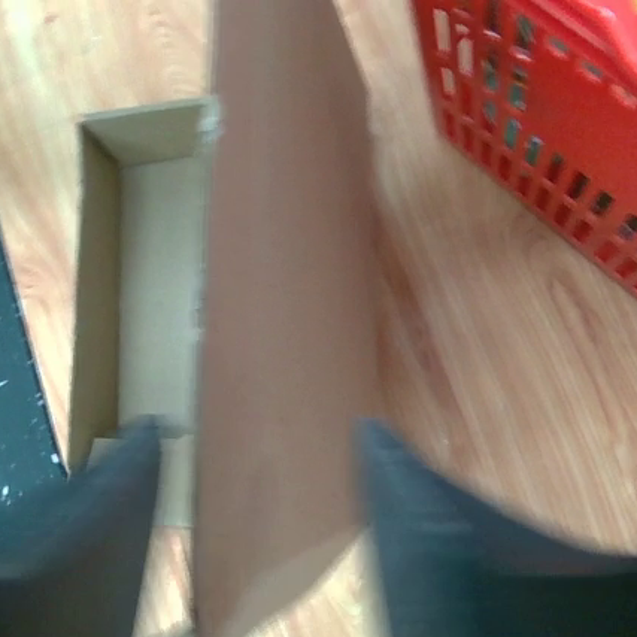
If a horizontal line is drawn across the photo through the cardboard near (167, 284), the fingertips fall below it.
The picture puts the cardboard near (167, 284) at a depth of 46.0 centimetres.
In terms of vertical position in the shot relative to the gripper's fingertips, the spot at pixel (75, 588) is further down.
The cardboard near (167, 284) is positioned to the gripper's left.
